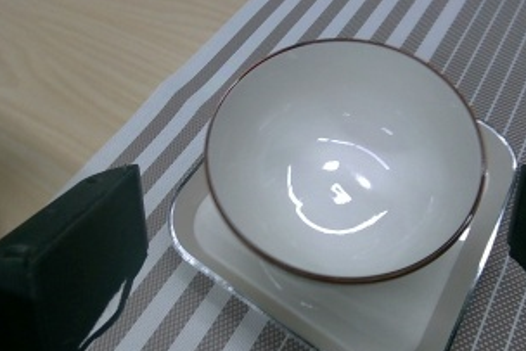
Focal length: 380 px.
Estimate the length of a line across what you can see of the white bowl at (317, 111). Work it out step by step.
Real size ≈ 11.1 cm
Edge pixels: (206, 160), (483, 160)
Apparent size = 483 - 206 = 277 px
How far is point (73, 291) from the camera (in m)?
0.062
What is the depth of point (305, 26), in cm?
28.7
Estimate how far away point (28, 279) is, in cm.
5.3
